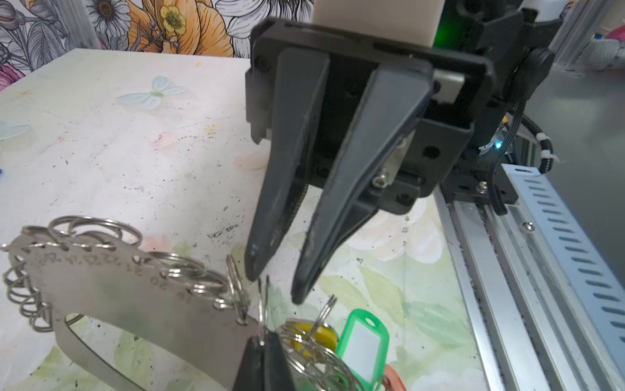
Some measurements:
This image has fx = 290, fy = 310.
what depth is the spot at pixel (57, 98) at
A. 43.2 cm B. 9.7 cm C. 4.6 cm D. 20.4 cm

A

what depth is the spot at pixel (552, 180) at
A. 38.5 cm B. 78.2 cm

A

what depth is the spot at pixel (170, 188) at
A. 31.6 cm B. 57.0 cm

A

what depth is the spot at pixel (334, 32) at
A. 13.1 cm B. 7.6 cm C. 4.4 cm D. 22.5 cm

A

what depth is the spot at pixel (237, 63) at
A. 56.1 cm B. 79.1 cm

A

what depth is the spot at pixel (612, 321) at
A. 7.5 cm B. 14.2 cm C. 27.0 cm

C

